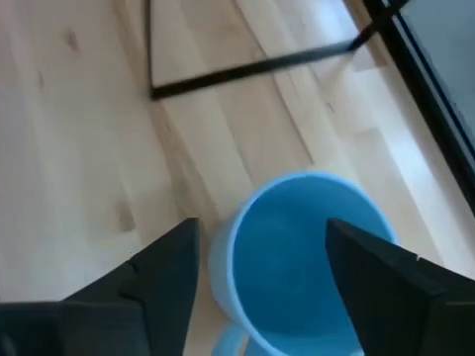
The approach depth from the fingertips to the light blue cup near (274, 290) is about 8.4 centimetres.
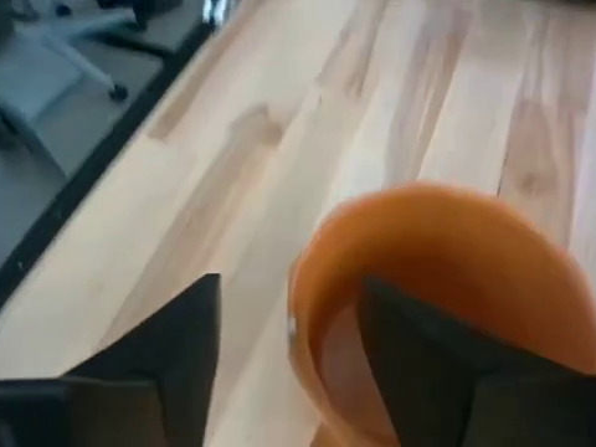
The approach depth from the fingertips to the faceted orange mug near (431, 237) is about 3.3 centimetres.
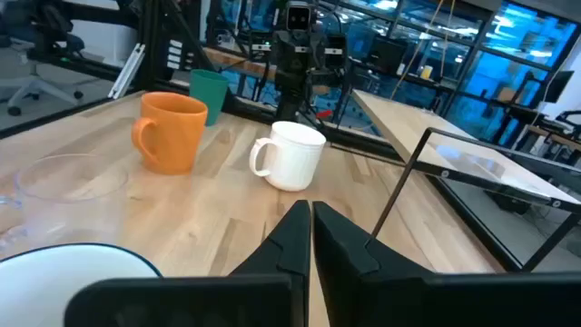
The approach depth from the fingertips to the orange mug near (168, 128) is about 27.2 centimetres.
